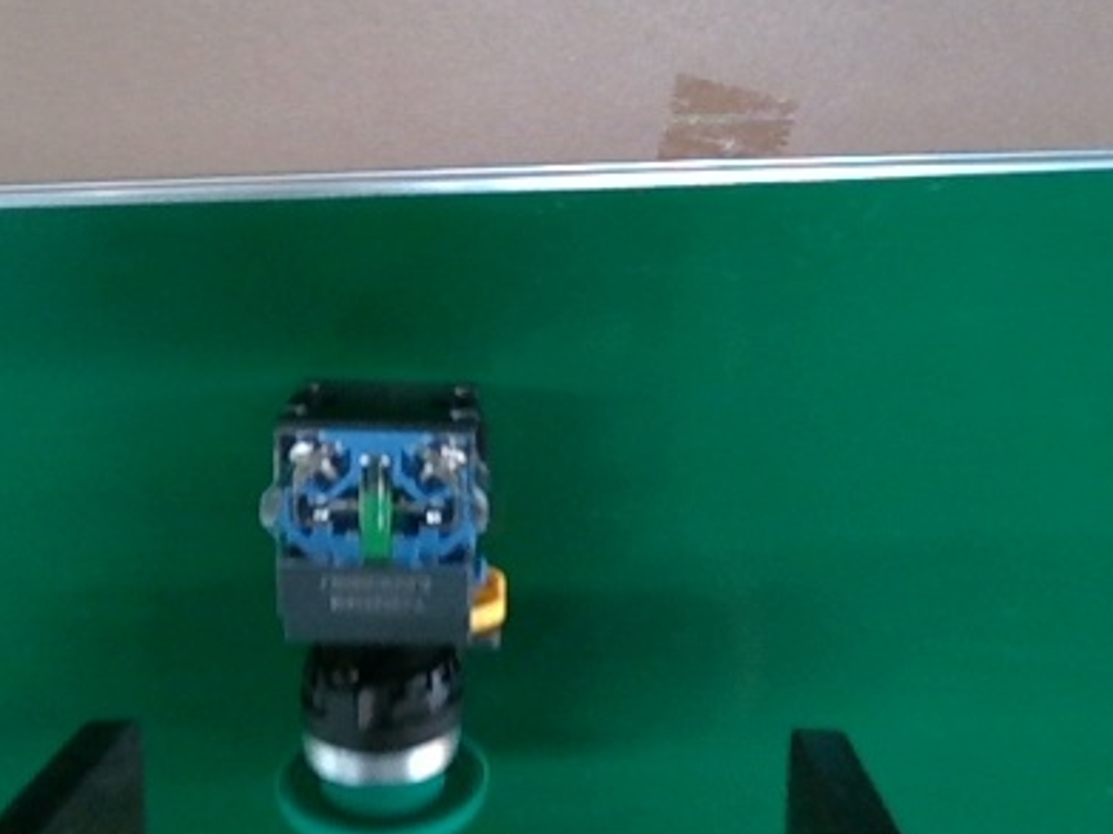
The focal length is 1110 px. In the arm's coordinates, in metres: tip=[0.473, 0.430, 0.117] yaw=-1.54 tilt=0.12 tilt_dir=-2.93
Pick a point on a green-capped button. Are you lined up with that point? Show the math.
Green-capped button: pixel (377, 579)
Where the gripper would land: (480, 669)
Gap right in the picture ≈ -0.015 m
Gap up in the picture ≈ 0.021 m
Picture right, in the arm's axes = (cos(yaw), sin(yaw)) = (cos(-1.54), sin(-1.54)) = (0.031, -1.000)
Picture up, in the arm's axes = (-sin(yaw), cos(yaw)) = (1.000, 0.031)
Move = gap right × picture right + gap up × picture up = -0.015 × (0.031, -1.000) + 0.021 × (1.000, 0.031) = (0.021, 0.016) m
New position = tip + move = (0.473, 0.430) + (0.021, 0.016) = (0.494, 0.446) m
Distance to move = √(0.021² + 0.016²) = 0.026 m
Lined up (within 0.02 m)? 0.026 ≥ 0.02, so no
